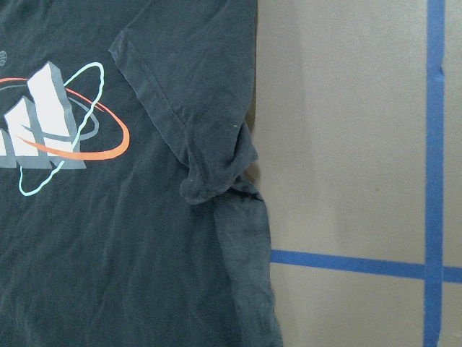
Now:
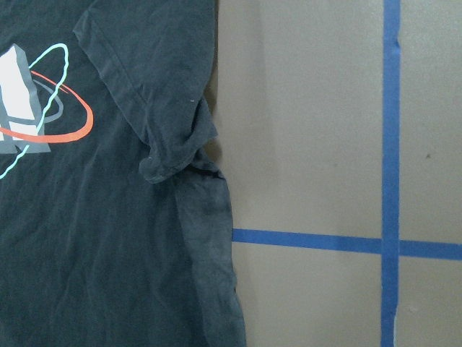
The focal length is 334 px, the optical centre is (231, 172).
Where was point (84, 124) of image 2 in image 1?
[121, 143]
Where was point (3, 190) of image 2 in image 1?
[38, 205]
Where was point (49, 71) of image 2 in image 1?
[84, 90]
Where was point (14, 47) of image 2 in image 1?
[48, 64]
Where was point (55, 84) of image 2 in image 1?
[91, 102]
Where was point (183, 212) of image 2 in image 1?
[222, 233]
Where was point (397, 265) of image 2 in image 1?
[441, 291]
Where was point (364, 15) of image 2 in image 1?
[406, 41]
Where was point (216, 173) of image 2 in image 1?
[255, 194]
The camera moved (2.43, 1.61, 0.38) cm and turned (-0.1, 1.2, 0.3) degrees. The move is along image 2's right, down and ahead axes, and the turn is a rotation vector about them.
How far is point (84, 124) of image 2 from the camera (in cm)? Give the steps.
In image 1: (121, 143)
Lens distortion: small
Without the rotation = (121, 143) rotated by (0.1, -1.2, -0.3) degrees = (113, 143)
Shift in x = 113 − 84 = 29 px
Pixels from centre = 113 − 231 = -118 px
Depth = (focal length × move right − pixels from centre × move ahead) / shift = (334 × 2.43 − (-118) × 0.38) / 29 = (811.62 − (-44.84)) / 29 = 856.46 / 29 = 29.5 cm
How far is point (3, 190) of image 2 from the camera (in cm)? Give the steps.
In image 1: (38, 205)
Lens distortion: small
Without the rotation = (38, 205) rotated by (0.1, -1.2, -0.3) degrees = (29, 206)
Shift in x = 29 − 3 = 26 px
Pixels from centre = 29 − 231 = -202 px
Depth = (focal length × move right − pixels from centre × move ahead) / shift = (334 × 2.43 − (-202) × 0.38) / 26 = (811.62 − (-76.76)) / 26 = 888.38 / 26 = 34.2 cm
